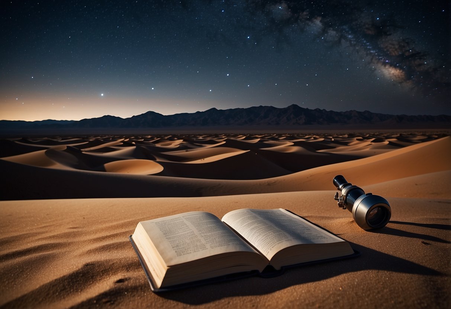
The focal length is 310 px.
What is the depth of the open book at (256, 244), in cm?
50.0
